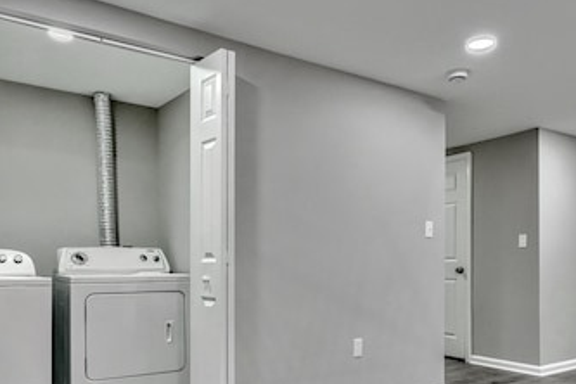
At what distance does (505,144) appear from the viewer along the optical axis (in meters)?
5.13

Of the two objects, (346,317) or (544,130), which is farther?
(544,130)

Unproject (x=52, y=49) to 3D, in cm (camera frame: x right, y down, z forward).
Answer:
(-141, -84, 332)

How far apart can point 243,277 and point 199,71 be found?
114 cm

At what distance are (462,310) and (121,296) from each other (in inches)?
138

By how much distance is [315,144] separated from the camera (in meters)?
3.38

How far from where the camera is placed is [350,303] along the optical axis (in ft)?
11.2

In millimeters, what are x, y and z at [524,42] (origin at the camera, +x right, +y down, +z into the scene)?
(1320, -819, 3080)

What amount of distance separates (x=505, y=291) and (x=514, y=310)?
194 millimetres

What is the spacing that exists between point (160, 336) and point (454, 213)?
11.2 ft

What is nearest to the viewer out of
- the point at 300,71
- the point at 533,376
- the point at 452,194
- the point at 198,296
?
the point at 198,296

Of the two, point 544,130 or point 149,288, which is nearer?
point 149,288

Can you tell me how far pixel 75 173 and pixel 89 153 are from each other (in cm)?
19

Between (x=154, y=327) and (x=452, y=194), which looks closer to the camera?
(x=154, y=327)

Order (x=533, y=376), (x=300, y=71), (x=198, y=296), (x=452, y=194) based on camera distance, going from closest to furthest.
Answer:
(x=198, y=296)
(x=300, y=71)
(x=533, y=376)
(x=452, y=194)

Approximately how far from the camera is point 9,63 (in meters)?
3.52

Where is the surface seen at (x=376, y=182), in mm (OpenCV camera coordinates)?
(602, -54, 3666)

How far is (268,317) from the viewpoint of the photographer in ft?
10.0

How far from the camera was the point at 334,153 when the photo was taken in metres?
3.47

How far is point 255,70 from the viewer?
3.17m

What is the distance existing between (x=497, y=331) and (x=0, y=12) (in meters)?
4.62

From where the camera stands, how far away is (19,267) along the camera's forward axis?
338 cm

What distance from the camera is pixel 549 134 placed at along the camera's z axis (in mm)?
4957
